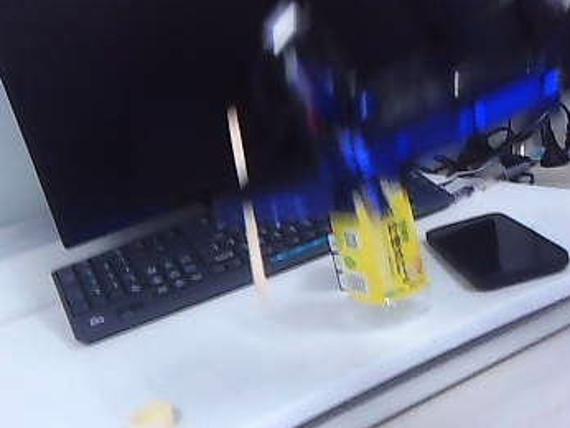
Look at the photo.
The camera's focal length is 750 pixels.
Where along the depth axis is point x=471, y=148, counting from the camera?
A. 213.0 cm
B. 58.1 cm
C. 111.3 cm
C
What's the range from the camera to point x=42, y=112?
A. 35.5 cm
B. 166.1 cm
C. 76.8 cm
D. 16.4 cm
C
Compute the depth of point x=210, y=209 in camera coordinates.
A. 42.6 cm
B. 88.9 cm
B
